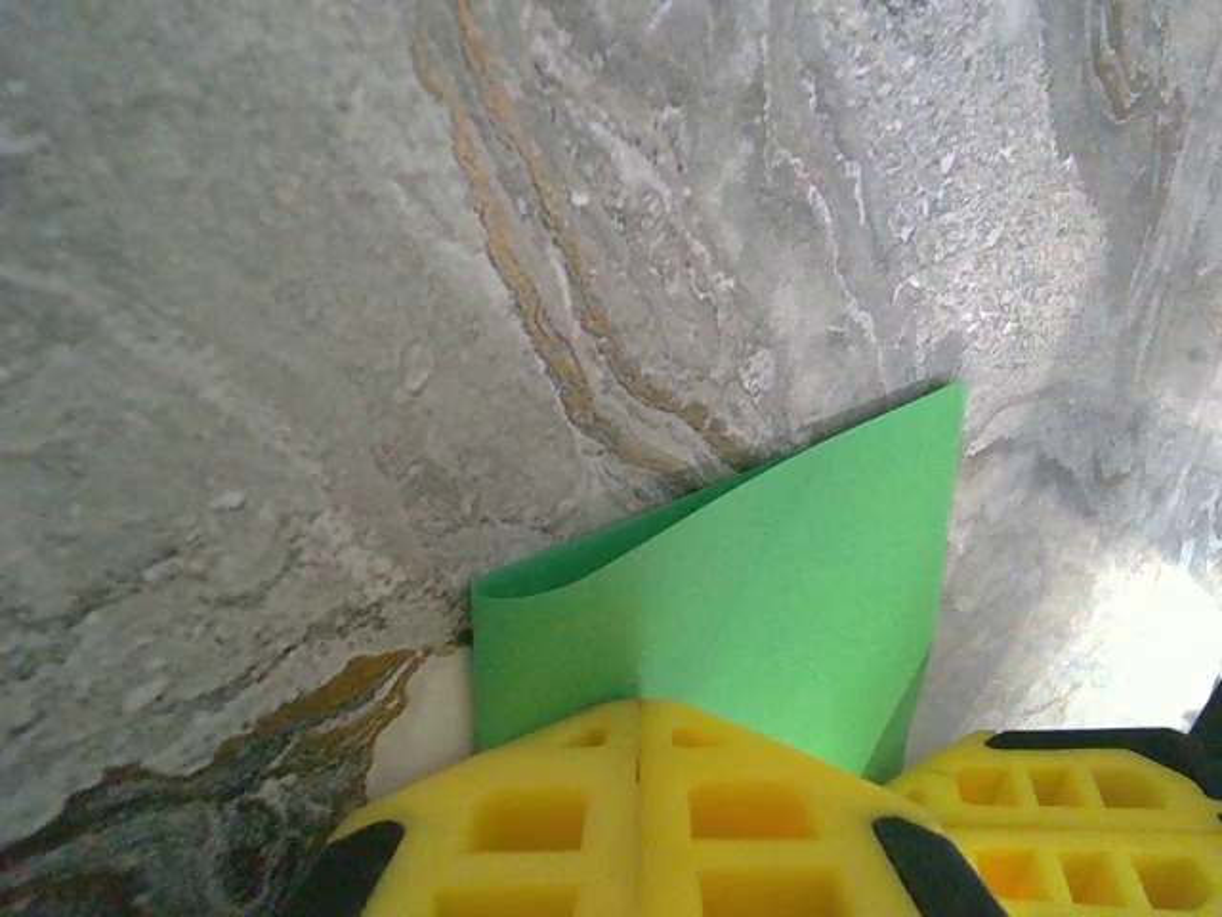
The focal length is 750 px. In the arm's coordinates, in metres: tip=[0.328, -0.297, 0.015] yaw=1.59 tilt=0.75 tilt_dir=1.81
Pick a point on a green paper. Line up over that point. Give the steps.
Green paper: at (770, 600)
Where the gripper would land: (626, 738)
Gap right in the image ≈ 0.025 m
Gap up in the image ≈ 0.011 m
Image right, in the arm's axes = (cos(yaw), sin(yaw)) = (cos(1.59), sin(1.59)) = (-0.019, 1.000)
Image up, in the arm's axes = (-sin(yaw), cos(yaw)) = (-1.000, -0.019)
Move = gap right * image right + gap up * image up = 0.025 * (-0.019, 1.000) + 0.011 * (-1.000, -0.019) = (-0.011, 0.025) m
Goal = tip + move = (0.328, -0.297) + (-0.011, 0.025) = (0.317, -0.272) m
Distance to move = sqrt((-0.011)^2 + 0.025^2) = 0.027 m
Lined up before the move (within 0.02 m)? 0.027 >= 0.02, so no
